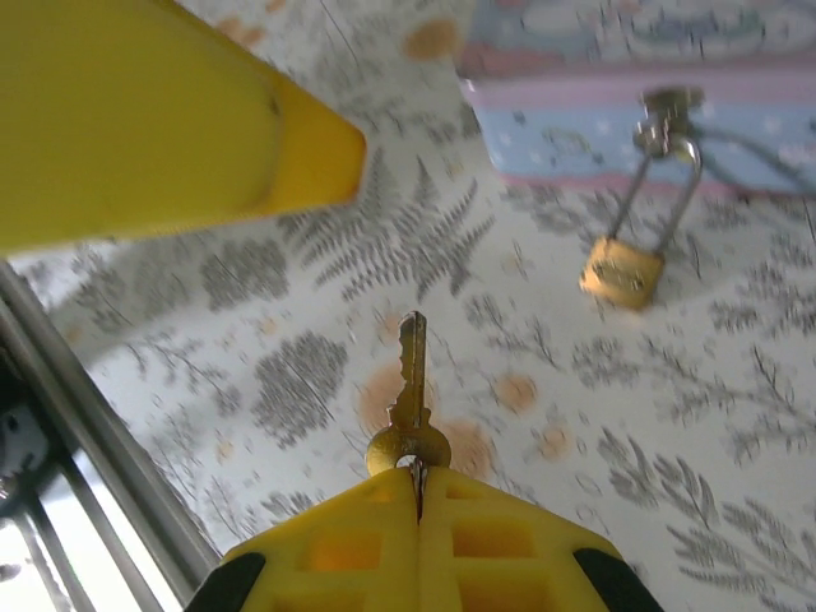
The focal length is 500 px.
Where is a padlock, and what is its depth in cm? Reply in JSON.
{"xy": [622, 269], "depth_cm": 21.4}
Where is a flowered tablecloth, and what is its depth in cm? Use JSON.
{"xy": [318, 383], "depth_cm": 26.6}
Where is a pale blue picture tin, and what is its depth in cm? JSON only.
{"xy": [561, 142], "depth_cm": 22.8}
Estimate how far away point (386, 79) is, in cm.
34.1
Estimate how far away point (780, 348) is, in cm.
19.8
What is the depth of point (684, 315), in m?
0.216
